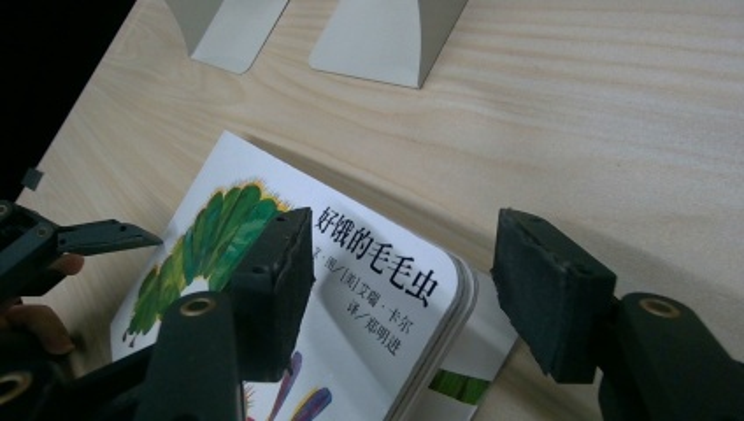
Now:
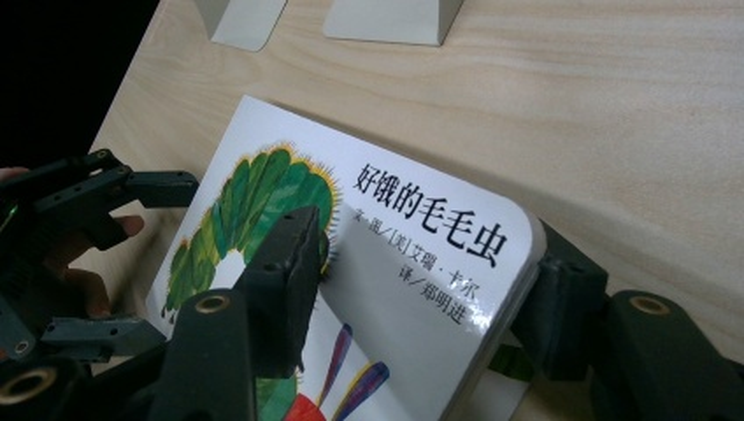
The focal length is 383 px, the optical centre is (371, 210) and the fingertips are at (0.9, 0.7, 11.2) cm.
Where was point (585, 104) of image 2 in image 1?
[539, 150]
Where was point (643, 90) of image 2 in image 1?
[583, 143]
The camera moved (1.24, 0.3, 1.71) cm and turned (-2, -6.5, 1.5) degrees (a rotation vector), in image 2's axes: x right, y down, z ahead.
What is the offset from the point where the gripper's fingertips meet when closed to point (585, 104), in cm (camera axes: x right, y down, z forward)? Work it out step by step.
Match in image 1: (539, 150)
Lens distortion: small
Corrected for the turn = (539, 150) rotated by (2, 6.5, -1.5) degrees = (593, 127)
Shift in y = 127 − 104 = 23 px
Pixels from centre = 127 − 210 = -83 px
Depth = (focal length × move down − pixels from centre × move ahead) ÷ shift = (383 × 0.3 − (-83) × 1.71) ÷ 23 = (114.9 − (-141.93)) ÷ 23 = 256.83 ÷ 23 = 11.2 cm
Right of the camera = (x − centre x) × depth ÷ focal length = (585 − 371) × 11.2 ÷ 383 = 6.3 cm
Down from the camera = (y − centre y) × depth ÷ focal length = (104 − 210) × 11.2 ÷ 383 = -3.1 cm
From the fingertips = (right, down, depth) − fingertips = (6.3, -3.1, 11.2) − (0.9, 0.7, 11.2) = (5.4, -3.8, 0.0) cm
Is that point where the fingertips would close? no
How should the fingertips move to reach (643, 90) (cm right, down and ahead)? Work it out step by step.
Match in image 1: (583, 143)
Lens distortion: small
Corrected for the turn = (583, 143) rotated by (2, 6.5, -1.5) degrees = (643, 117)
Shift in y = 117 − 90 = 27 px
Pixels from centre = 117 − 210 = -93 px
Depth = (focal length × move down − pixels from centre × move ahead) ÷ shift = (383 × 0.3 − (-93) × 1.71) ÷ 27 = (114.9 − (-159.03)) ÷ 27 = 273.93 ÷ 27 = 10.1 cm
Right of the camera = (x − centre x) × depth ÷ focal length = (643 − 371) × 10.1 ÷ 383 = 7.2 cm
Down from the camera = (y − centre y) × depth ÷ focal length = (90 − 210) × 10.1 ÷ 383 = -3.2 cm
From the fingertips = (right, down, depth) − fingertips = (7.2, -3.2, 10.1) − (0.9, 0.7, 11.2) = (6.3, -3.9, -1.1) cm
Is that point where the fingertips would close? no
